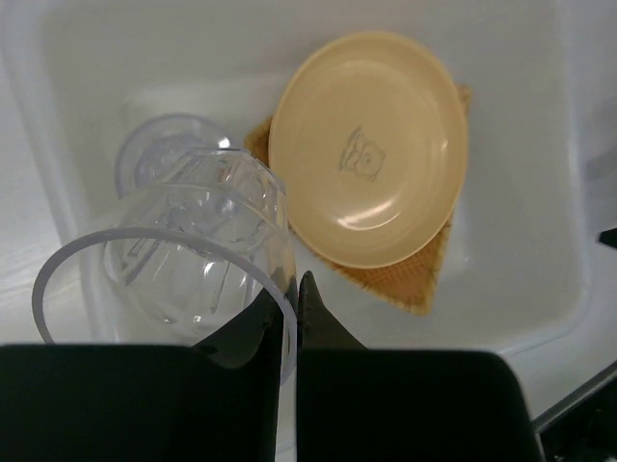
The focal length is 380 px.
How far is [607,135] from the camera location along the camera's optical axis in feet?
1.679

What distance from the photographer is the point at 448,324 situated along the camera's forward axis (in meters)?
0.448

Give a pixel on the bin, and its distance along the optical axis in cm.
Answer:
(525, 143), 46.5 cm

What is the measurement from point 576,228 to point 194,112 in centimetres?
50.7

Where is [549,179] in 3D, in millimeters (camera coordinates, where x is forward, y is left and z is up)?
(484, -310, 71)

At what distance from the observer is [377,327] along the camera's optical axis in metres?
0.414

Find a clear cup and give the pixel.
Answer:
(183, 261)

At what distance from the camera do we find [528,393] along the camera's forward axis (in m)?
0.507

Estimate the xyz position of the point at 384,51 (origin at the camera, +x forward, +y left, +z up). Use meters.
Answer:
(0.322, -0.065, 0.157)

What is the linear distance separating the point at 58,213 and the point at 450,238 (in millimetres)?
390

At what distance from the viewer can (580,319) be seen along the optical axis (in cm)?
52.9

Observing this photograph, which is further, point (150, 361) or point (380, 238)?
point (380, 238)

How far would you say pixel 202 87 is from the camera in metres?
0.329

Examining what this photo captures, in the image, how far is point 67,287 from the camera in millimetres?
299

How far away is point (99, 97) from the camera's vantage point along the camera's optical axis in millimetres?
305

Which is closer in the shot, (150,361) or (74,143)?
(150,361)

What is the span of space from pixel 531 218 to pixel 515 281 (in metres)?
0.084

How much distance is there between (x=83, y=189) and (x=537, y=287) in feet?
1.743

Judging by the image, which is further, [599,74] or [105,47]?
[599,74]
